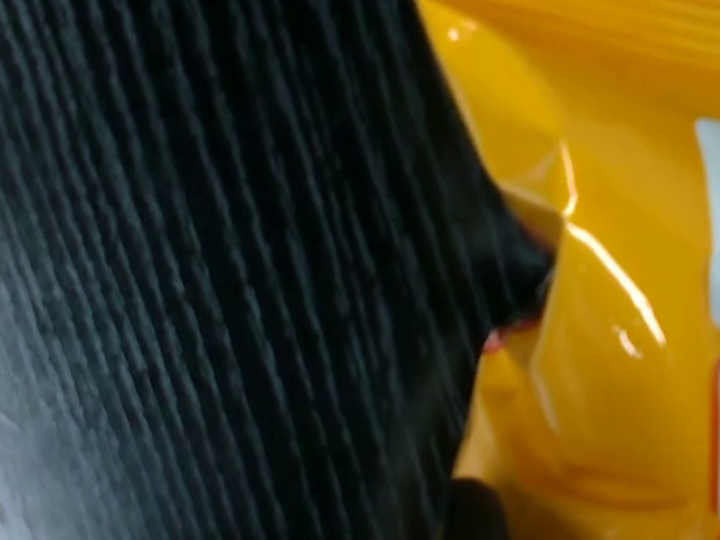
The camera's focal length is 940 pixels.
point 141,173 distance from lens = 6 inches.
point 117,107 distance from lens = 6 inches.
point 241,95 distance from lens = 6 inches.
